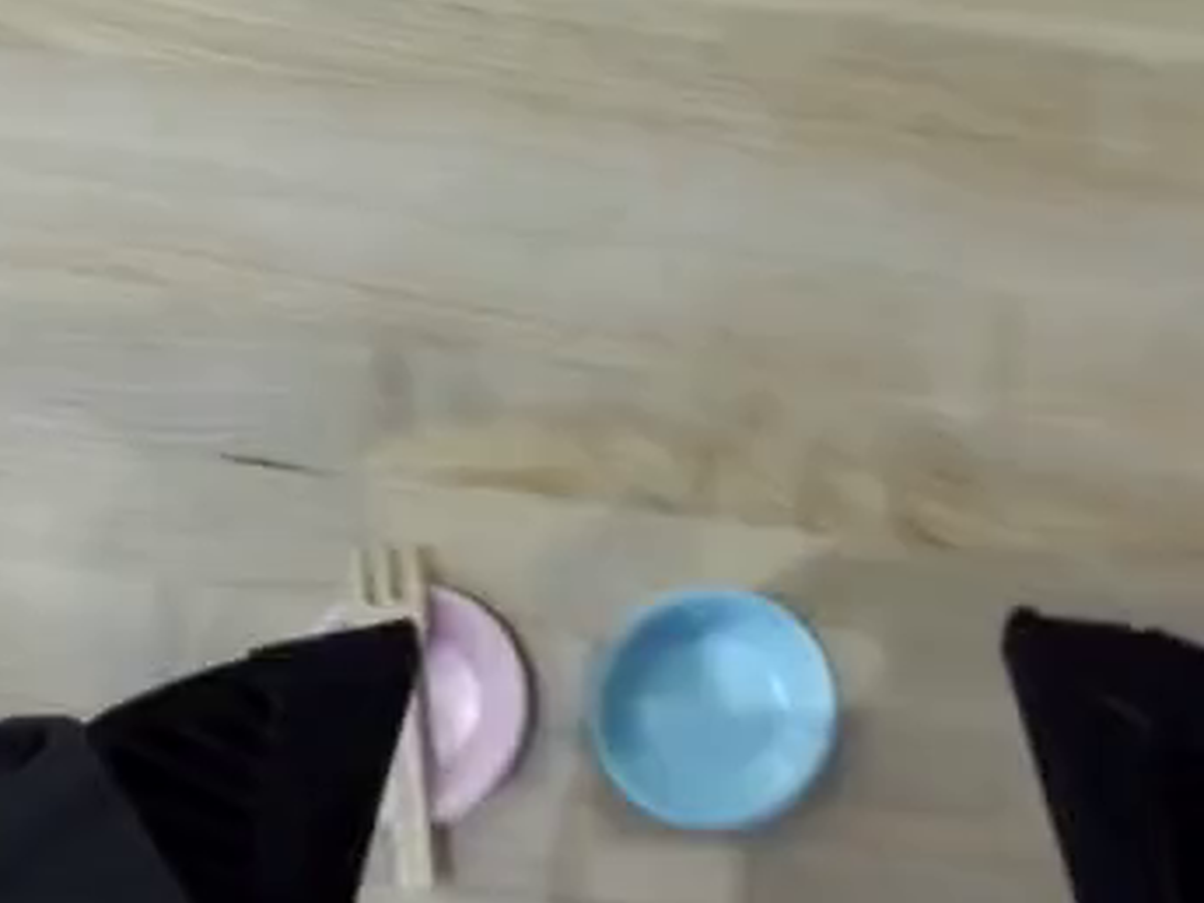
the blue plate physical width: 79 millimeters
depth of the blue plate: 419 millimeters
